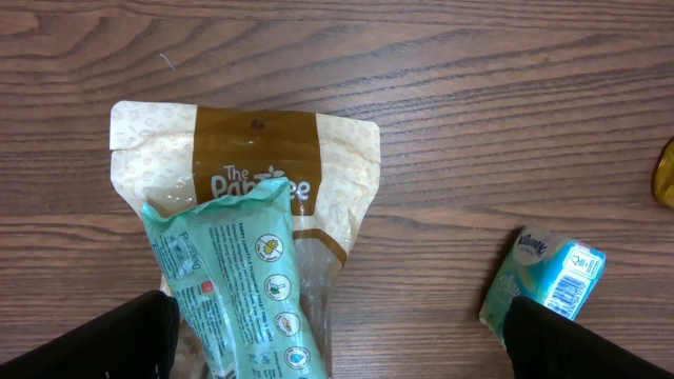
Cutting the photo along a vertical line between the green packet at (223,246) and the teal pack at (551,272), which half, right or left, would the green packet at (223,246) end up in?
Answer:
left
For someone looking through this camera's viewfinder, is the barcode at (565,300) on their left or right?
Answer:
right
In pixel coordinates, is x of the barcode minus x of the green packet at (223,246) positive or negative?
Answer:
positive
From the camera's view, if the gripper moved a little leftward, would the space between it and the teal pack get smaller or larger?
Answer:
larger
